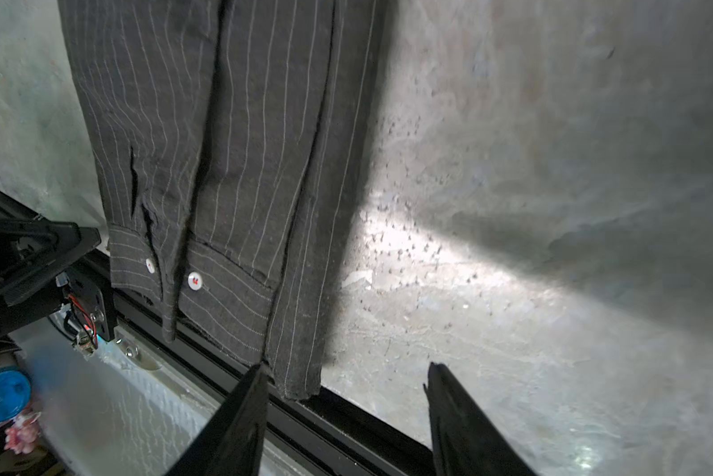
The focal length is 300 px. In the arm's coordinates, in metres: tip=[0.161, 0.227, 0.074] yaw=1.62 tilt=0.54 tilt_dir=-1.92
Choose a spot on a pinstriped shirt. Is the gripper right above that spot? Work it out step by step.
Pinstriped shirt: at (222, 44)
Spot straight below the gripper: (405, 280)
Error right in the picture: about -0.098 m
Error up in the picture: about 0.109 m
Picture right, in the arm's axes = (cos(yaw), sin(yaw)) = (cos(1.62), sin(1.62)) = (-0.049, 0.999)
Picture up, in the arm's axes = (-sin(yaw), cos(yaw)) = (-0.999, -0.049)
Move = error right * picture right + error up * picture up = -0.098 * (-0.049, 0.999) + 0.109 * (-0.999, -0.049) = (-0.104, -0.103) m
Target = tip + move = (0.161, 0.227) + (-0.104, -0.103) = (0.057, 0.124) m
Distance to move = sqrt((-0.104)^2 + (-0.103)^2) = 0.146 m
Lined up (within 0.02 m)? 0.146 >= 0.02, so no
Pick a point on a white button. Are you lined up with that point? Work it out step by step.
White button: at (195, 282)
Spot straight below the gripper: (405, 280)
Error right in the picture: about -0.142 m
Error up in the picture: about -0.028 m
Picture right, in the arm's axes = (cos(yaw), sin(yaw)) = (cos(1.62), sin(1.62)) = (-0.049, 0.999)
Picture up, in the arm's axes = (-sin(yaw), cos(yaw)) = (-0.999, -0.049)
Move = error right * picture right + error up * picture up = -0.142 * (-0.049, 0.999) + (-0.028) * (-0.999, -0.049) = (0.035, -0.140) m
Target = tip + move = (0.161, 0.227) + (0.035, -0.140) = (0.196, 0.087) m
Distance to move = sqrt(0.035^2 + (-0.140)^2) = 0.144 m
Lined up (within 0.02 m)? 0.144 >= 0.02, so no
